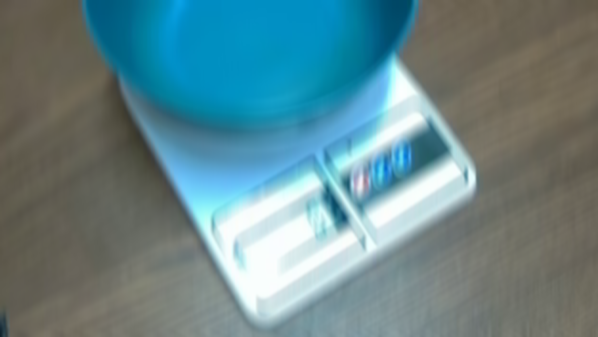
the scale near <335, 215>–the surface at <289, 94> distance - 0.072 meters.
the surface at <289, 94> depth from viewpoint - 0.351 meters.
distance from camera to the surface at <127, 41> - 0.332 meters.
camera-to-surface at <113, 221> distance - 0.363 meters.
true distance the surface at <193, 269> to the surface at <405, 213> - 0.123 meters.
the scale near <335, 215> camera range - 0.347 meters.
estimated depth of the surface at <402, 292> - 0.350 meters.
